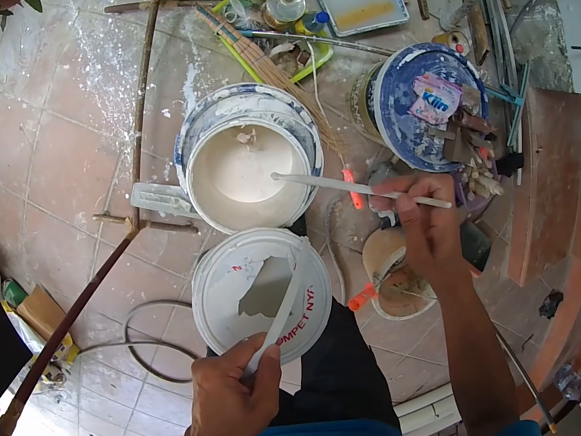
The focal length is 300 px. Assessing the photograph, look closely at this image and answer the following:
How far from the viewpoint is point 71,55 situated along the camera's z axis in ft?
2.368

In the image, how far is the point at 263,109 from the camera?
56.8cm

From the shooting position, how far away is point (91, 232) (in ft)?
3.166

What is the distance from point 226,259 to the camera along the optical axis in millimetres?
349

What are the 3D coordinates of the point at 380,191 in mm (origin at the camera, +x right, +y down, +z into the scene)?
(92, -27, 295)

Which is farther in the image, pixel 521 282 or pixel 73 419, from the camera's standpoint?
pixel 73 419

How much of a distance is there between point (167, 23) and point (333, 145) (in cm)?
67.3

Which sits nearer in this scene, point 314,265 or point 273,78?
point 314,265

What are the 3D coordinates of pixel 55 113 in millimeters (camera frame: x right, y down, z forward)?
(-838, -397, 786)

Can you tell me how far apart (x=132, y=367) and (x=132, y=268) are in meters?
0.654

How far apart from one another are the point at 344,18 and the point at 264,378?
934 millimetres

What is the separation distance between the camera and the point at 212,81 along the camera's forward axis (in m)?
0.851

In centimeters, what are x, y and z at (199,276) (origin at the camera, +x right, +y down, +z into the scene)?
(-10.8, 7.0, 33.8)

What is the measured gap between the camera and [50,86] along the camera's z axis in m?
0.745

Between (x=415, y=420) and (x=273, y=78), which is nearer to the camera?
(x=273, y=78)

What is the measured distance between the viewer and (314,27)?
710 millimetres

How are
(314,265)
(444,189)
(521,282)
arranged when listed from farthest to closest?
(521,282), (314,265), (444,189)

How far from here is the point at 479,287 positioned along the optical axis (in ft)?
4.291

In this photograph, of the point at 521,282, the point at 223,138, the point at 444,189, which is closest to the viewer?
the point at 444,189

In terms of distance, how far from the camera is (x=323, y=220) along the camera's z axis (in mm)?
1051

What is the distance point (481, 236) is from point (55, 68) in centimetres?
185.5

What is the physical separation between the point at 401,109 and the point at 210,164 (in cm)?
42.7

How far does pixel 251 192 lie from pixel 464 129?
0.495 meters
